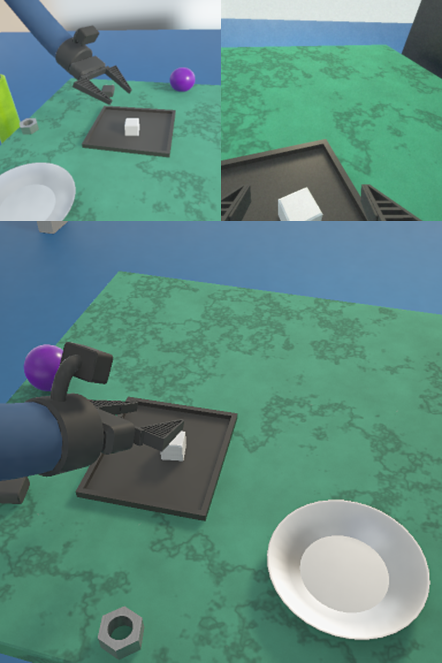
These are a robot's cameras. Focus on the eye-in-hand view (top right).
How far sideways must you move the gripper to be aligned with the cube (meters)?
0.007 metres to the left.
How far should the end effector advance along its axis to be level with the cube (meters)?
0.039 metres.
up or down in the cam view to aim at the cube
Down.
